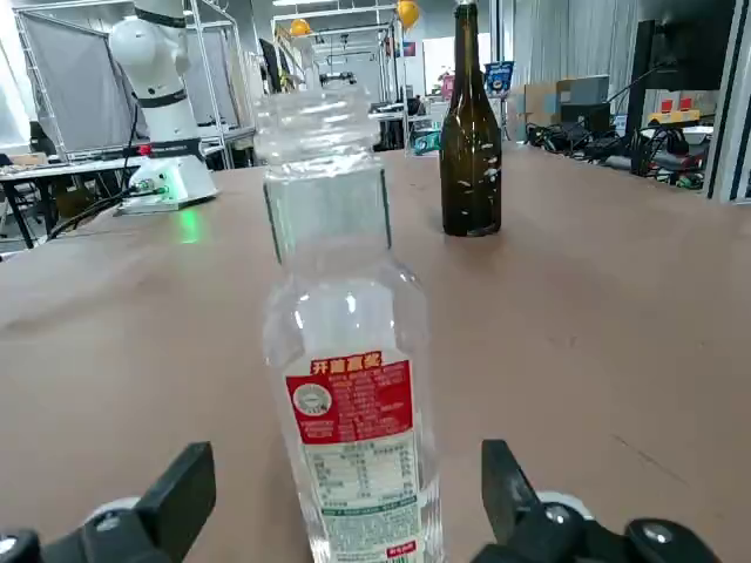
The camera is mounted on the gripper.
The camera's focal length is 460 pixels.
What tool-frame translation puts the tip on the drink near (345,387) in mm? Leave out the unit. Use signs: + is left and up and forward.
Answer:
[2, 21, -5]
